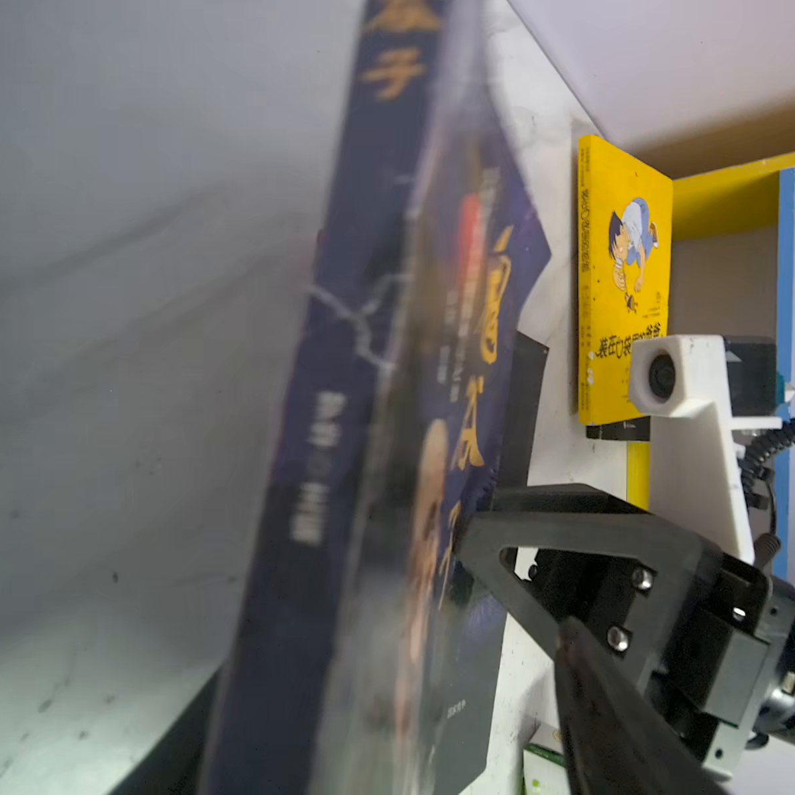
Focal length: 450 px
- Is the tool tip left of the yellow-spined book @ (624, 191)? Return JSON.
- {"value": true}
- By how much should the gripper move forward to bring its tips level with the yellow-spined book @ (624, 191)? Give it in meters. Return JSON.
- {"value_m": 0.344}
